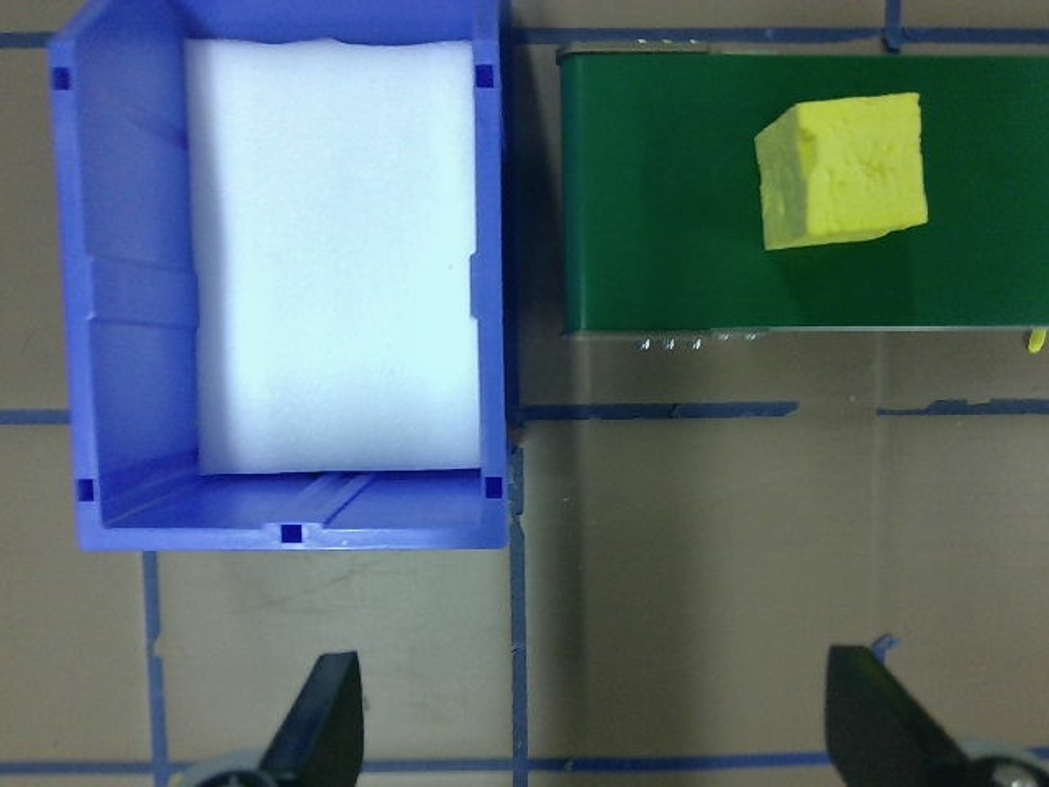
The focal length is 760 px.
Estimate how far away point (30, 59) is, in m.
0.45
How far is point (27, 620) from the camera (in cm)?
48.0
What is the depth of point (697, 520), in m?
0.49
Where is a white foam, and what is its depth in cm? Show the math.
Position in the image: (338, 253)
Edges: (330, 43), (337, 469)
Apparent size = sqrt((337 - 330)^2 + (469 - 43)^2) = 426 px
True size ≈ 23.7 cm
Depth = focal length * true size / apparent size = 760 * 23.7 / 426 = 42.3 cm
